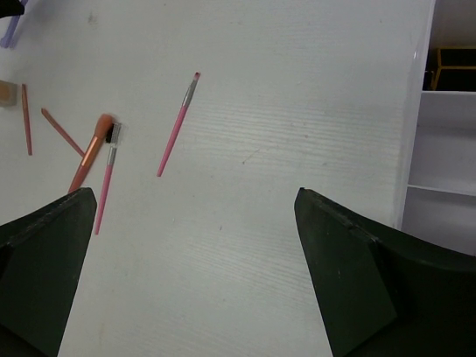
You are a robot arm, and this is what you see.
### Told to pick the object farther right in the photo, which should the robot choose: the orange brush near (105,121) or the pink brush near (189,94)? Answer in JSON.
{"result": "the pink brush"}

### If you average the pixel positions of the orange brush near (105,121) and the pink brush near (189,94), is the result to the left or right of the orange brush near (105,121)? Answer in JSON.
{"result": "right"}

